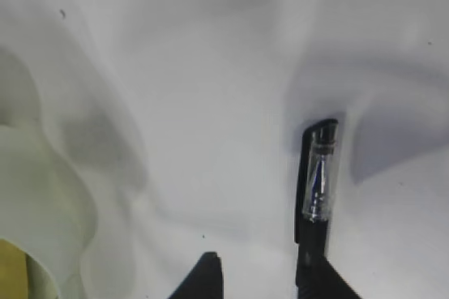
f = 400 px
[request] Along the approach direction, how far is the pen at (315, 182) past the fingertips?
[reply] approximately 3.4 centimeters
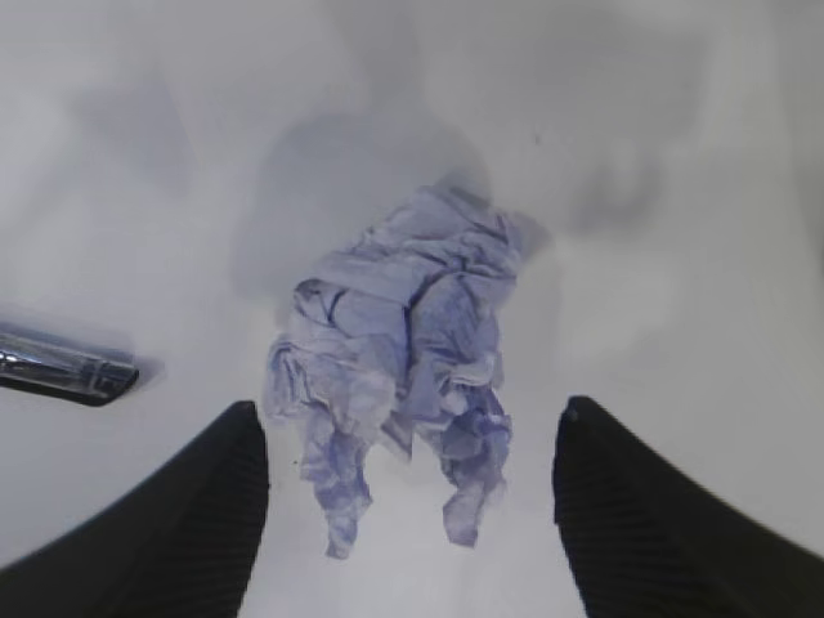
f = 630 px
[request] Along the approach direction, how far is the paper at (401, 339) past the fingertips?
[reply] approximately 1.6 centimeters
